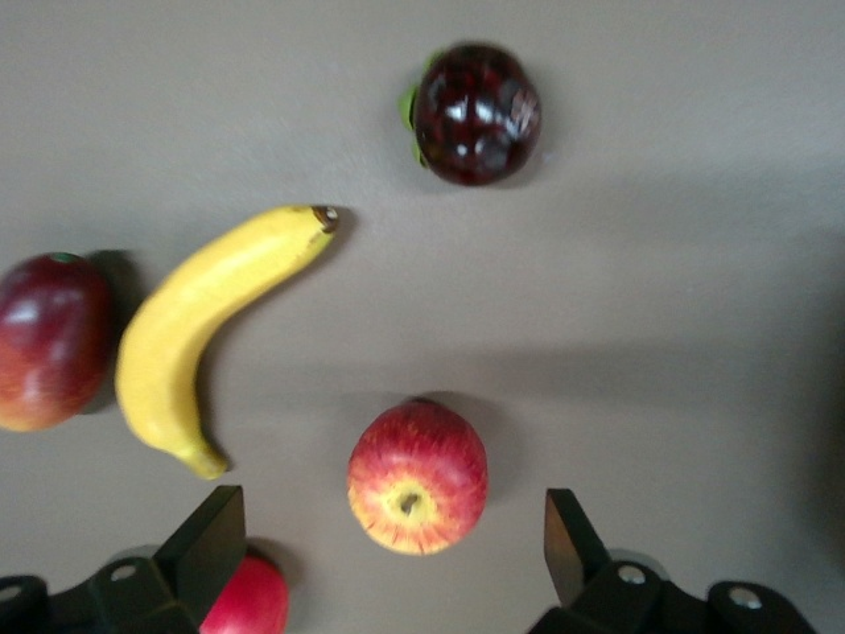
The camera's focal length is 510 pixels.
Operator: 0.1 m of clearance, enough for the apple? (Y/N)
Robot: Y
Operator: Report the point-to-point distance between the banana seen at (x=200, y=332) and the apple seen at (x=416, y=477).
Robot: The distance of the banana from the apple is about 0.144 m.
Operator: In this image, which is closer: the banana or the apple?
Robot: Of the apple and the banana, the one nearer the lens is the apple.
